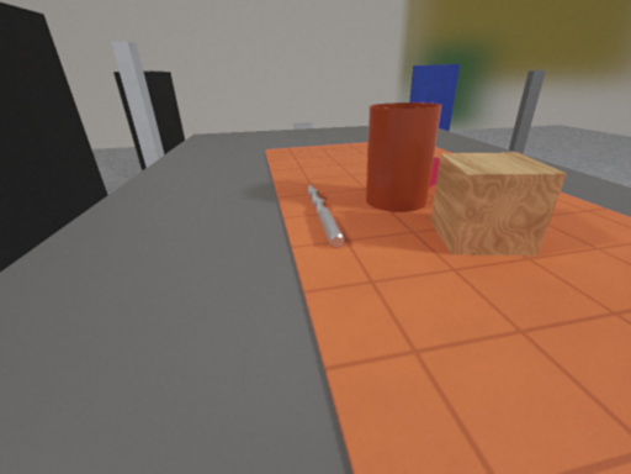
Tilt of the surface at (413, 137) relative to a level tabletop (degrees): 90°
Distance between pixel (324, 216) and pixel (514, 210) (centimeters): 14.1 cm
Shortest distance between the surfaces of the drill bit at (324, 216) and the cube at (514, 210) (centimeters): 7.9 cm
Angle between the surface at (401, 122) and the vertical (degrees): 0°
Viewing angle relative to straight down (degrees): 63°
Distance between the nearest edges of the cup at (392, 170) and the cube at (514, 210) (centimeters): 2.4 cm
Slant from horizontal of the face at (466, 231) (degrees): 90°
